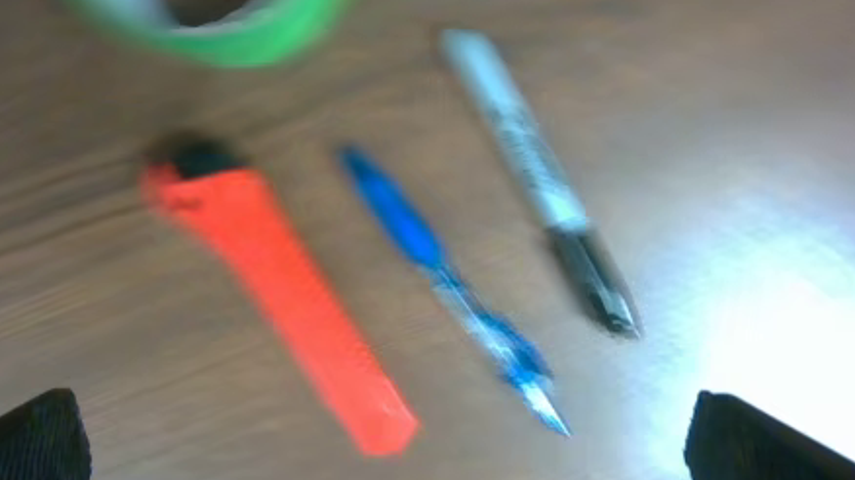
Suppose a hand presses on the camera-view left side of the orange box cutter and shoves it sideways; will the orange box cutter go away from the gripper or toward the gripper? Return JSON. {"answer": "toward the gripper"}
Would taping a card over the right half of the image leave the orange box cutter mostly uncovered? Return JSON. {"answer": "yes"}
